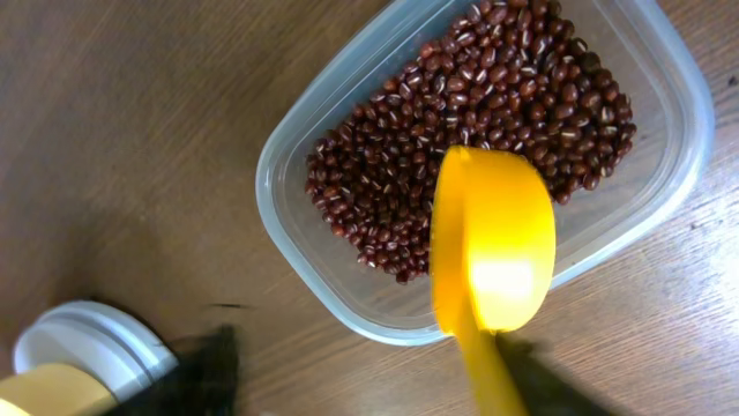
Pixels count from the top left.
how much further is pixel column 679, row 207 than pixel column 512, row 183 from the cam
(Unit: inches)
3.8 inches

Please give distance of pixel column 441, row 19 from pixel column 512, row 183. (Unit: inches)
3.3 inches

Work out how far pixel column 215, row 225 is from pixel column 691, row 333. (Unit: inches)
11.8 inches

what is distance of pixel column 441, row 19 to the camera
(Unit: inches)
5.6 inches

Which one is less deep in the scene, pixel column 691, row 333 or pixel column 561, row 251?
pixel column 561, row 251

Work out how far pixel column 259, row 88 is from pixel column 679, row 207. (Unit: inches)
9.5 inches

Of pixel column 215, row 225 and pixel column 259, row 88, which is a longer way from the camera?
pixel column 215, row 225

